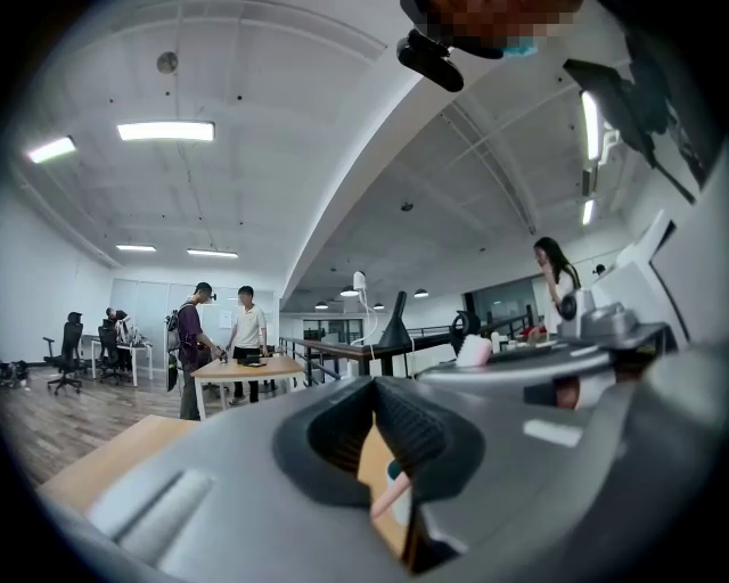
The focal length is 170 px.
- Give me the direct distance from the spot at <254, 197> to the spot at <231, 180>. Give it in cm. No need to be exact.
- 56 centimeters
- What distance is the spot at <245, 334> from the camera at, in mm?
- 2309 millimeters
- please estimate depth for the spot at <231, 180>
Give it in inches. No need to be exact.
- 89 inches
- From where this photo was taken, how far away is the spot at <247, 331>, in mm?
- 2317 millimeters
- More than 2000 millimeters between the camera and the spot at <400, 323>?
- no
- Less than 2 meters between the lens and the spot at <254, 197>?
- no
